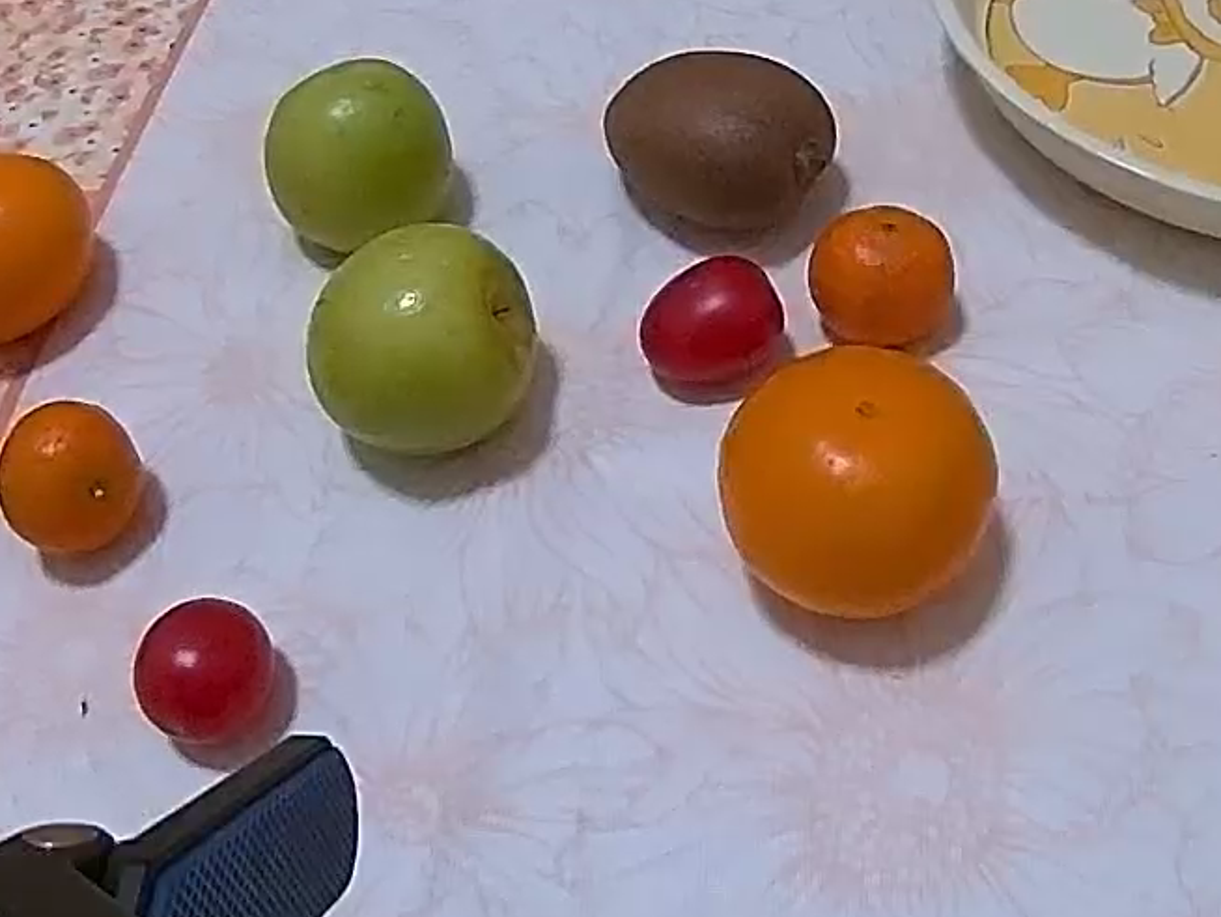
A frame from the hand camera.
the depth at the blemished apple seen at (421, 346)? [millimeters] Format: JSON -> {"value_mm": 302}
Give your best guess for how wide the blemished apple seen at (421, 346) is. [millimeters] Format: JSON -> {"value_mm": 54}
Depth to the brown kiwi, please. [millimeters] Format: JSON -> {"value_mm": 352}
